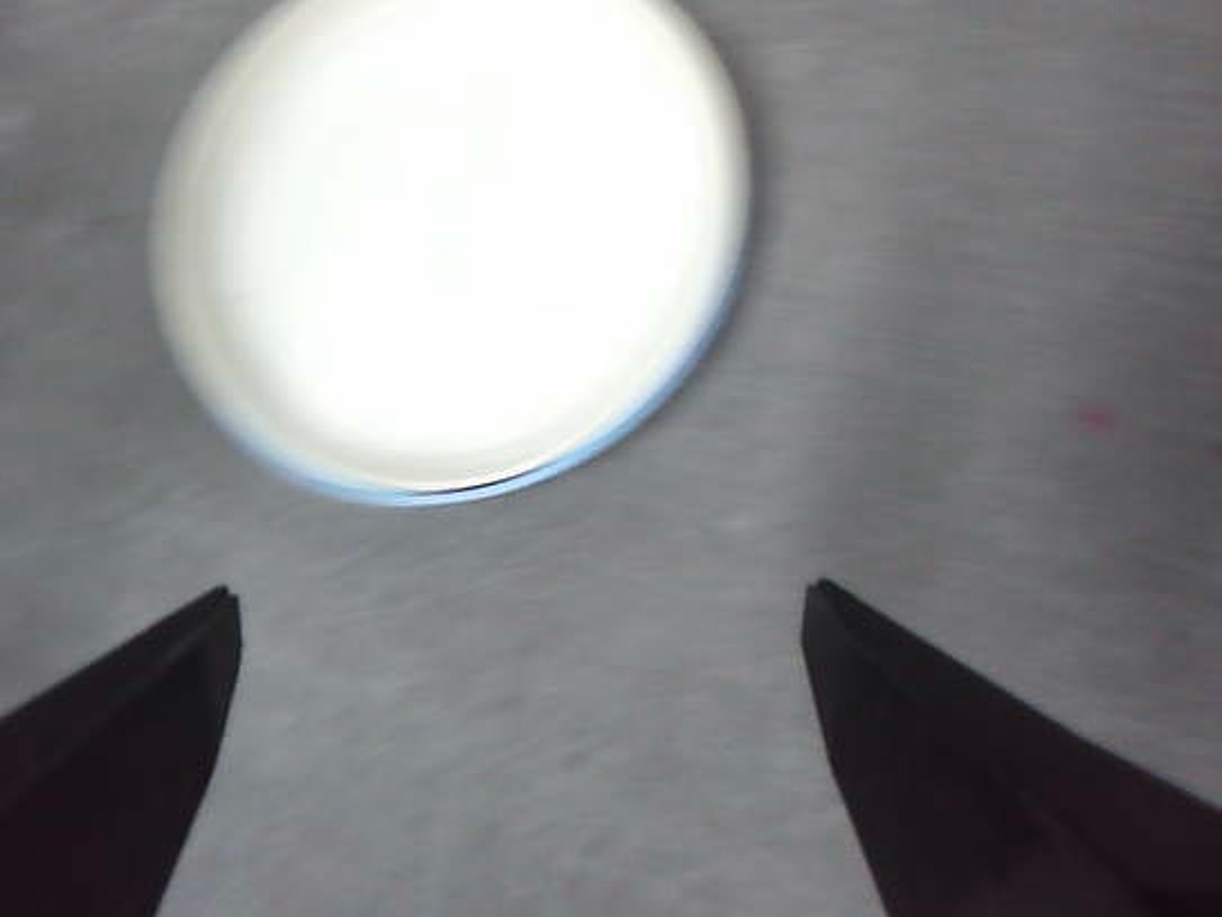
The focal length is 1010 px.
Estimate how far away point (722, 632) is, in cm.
32.1
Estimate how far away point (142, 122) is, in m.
0.42
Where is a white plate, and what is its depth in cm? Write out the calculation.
Pixel: (448, 210)
Edges: (152, 258), (752, 183)
Size in pixels = √((752 − 152)² + (258 − 183)²) = 605 px
Actual size ≈ 23.4 cm
Depth = focal length × actual size / size in pixels = 1010 × 23.4 / 605 = 39.1 cm
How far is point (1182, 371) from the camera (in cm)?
31.8
